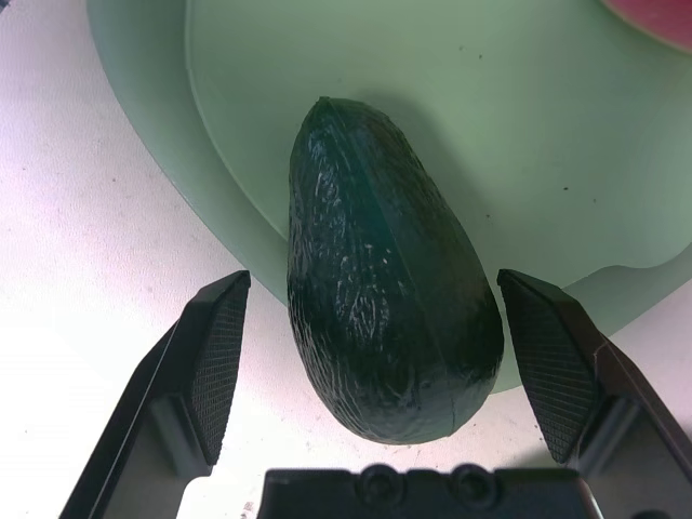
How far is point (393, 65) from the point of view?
0.14m

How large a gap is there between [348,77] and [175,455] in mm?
117

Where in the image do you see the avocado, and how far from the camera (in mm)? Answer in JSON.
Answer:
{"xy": [389, 281], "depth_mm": 89}

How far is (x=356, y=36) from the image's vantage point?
13.4cm

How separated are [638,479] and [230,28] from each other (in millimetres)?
153

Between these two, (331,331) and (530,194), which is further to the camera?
(530,194)

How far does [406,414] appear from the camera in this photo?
0.312 ft

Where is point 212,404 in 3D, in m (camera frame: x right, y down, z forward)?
(-0.028, 0.032, 0.092)

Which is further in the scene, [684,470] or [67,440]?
[67,440]

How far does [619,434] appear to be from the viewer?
0.07 metres

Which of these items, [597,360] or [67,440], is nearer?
[597,360]

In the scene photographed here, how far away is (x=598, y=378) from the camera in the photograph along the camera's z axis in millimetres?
77

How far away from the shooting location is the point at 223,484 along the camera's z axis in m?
0.18

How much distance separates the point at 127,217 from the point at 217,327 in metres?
0.08

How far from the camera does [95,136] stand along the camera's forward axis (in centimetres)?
14.4

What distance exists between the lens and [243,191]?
0.488 feet

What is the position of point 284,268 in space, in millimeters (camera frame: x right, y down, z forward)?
(-20, 4, 156)

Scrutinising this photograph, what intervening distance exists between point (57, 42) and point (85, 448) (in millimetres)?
158
